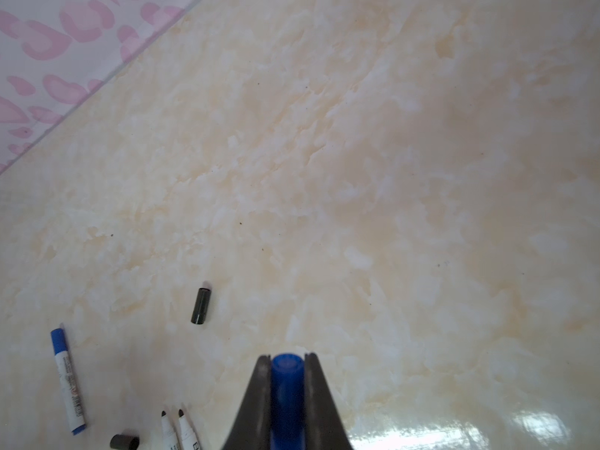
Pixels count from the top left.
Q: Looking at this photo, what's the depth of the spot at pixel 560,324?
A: approx. 17.9 centimeters
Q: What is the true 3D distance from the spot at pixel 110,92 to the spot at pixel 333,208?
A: approx. 42.1 centimeters
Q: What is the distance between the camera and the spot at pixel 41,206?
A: approx. 42.2 centimeters
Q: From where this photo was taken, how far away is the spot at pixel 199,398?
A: approx. 26.3 centimeters
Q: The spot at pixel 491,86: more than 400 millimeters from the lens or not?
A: no
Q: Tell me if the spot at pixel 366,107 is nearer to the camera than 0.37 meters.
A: yes
